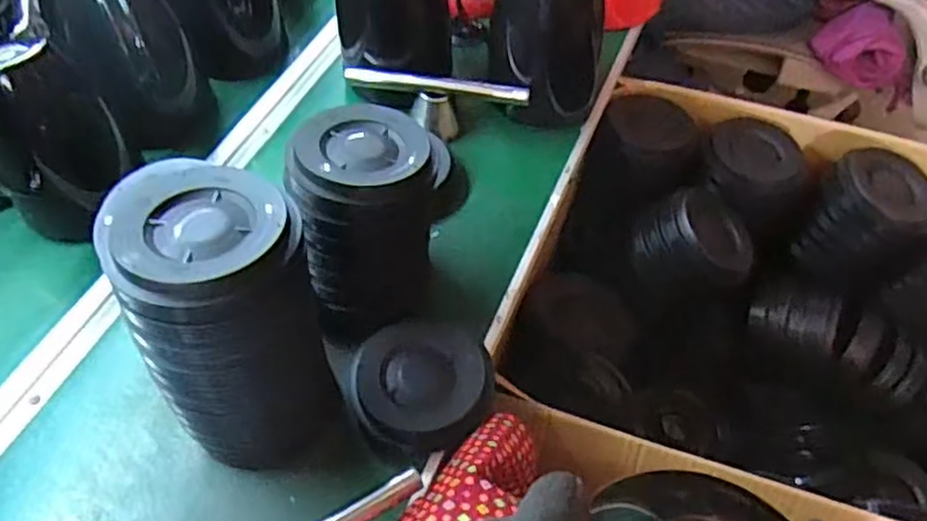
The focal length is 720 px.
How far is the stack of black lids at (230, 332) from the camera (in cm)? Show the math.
Edges: (163, 159), (297, 458)
Actual size ≈ 24.4 cm
Size in the image = √((297 − 163)² + (458 − 159)²) = 328 px
Depth = focal length × actual size ÷ size in the image = 720 × 24.4 ÷ 328 = 53.6 cm
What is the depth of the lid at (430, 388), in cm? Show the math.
Edges: (349, 389), (493, 389)
Actual size ≈ 12.4 cm
Size in the image = 493 − 349 = 144 px
Depth = focal length × actual size ÷ size in the image = 720 × 12.4 ÷ 144 = 62.0 cm
